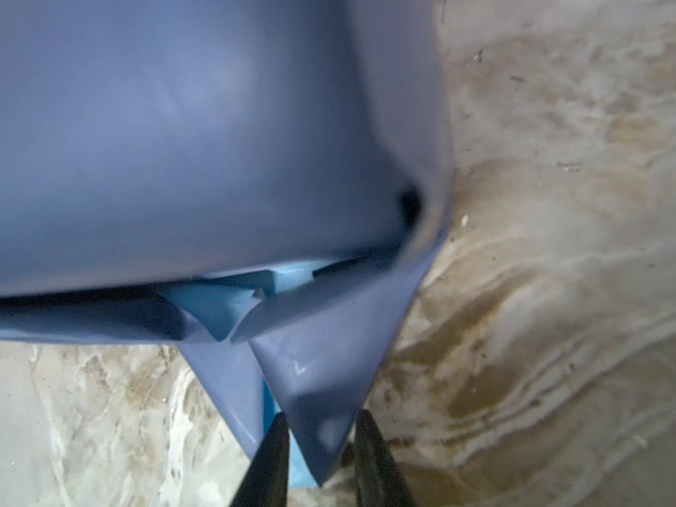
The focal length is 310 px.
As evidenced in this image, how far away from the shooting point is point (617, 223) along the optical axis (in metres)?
0.08

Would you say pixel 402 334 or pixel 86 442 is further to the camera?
pixel 86 442

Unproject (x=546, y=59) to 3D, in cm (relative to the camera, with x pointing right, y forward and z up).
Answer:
(5.6, 8.7, 4.9)

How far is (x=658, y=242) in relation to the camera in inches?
3.09

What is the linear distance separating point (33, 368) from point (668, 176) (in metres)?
0.26

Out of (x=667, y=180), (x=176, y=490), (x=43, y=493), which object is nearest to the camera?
(x=667, y=180)

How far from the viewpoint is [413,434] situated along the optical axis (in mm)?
94

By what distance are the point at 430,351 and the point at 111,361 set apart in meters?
0.14

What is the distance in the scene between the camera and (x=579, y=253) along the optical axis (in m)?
0.08

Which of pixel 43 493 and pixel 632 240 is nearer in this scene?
pixel 632 240

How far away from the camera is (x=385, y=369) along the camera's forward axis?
9.7cm

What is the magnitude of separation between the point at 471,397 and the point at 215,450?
9.2 centimetres

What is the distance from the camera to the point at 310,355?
0.316ft

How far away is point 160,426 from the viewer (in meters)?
0.13

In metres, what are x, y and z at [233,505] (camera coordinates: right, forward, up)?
(-0.021, 0.062, -0.047)

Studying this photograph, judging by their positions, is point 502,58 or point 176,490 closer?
point 502,58

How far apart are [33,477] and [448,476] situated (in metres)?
0.20

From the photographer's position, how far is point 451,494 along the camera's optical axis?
90 millimetres

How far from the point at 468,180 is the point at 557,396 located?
0.188ft

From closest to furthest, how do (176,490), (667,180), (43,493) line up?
(667,180)
(176,490)
(43,493)

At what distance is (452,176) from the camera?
0.10 meters

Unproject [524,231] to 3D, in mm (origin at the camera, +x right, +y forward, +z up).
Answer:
(50, 87, 5)

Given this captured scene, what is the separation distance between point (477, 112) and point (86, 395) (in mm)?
193
